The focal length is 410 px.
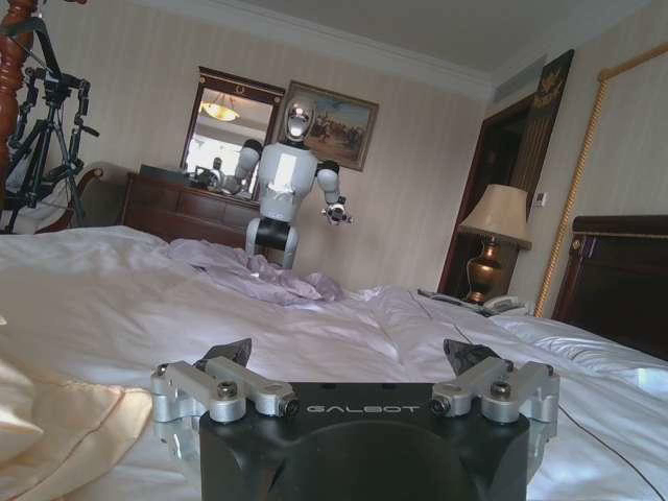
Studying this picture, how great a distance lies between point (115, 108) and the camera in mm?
3454

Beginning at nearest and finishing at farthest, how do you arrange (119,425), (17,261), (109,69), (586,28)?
(119,425) < (17,261) < (586,28) < (109,69)

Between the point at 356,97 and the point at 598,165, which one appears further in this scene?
the point at 356,97

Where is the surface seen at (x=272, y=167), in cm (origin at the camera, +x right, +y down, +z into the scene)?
(-27.5, -42.2, 200.9)

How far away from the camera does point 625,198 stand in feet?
5.895

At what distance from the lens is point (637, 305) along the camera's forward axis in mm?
1566

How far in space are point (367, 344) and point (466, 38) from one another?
10.079ft

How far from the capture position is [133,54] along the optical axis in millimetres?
3432

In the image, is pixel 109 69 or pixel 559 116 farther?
pixel 109 69

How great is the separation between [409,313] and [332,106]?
9.231 feet

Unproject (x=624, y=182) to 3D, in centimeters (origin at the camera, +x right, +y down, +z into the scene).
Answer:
(133.6, -32.3, 182.8)

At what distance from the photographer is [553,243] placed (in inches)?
88.00

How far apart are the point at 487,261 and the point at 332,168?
1.095 m

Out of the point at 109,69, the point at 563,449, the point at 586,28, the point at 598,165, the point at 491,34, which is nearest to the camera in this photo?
the point at 563,449

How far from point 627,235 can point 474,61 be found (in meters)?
2.374

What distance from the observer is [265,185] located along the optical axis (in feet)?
6.723

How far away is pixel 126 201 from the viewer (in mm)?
3075

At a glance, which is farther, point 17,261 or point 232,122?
point 232,122

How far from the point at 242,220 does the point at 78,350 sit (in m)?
2.682

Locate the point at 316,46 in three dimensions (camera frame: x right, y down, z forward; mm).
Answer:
(-106, -1801, 3534)

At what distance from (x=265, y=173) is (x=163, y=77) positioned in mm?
2109

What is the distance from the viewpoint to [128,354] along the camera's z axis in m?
0.583

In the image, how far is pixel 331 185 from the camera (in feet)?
6.922
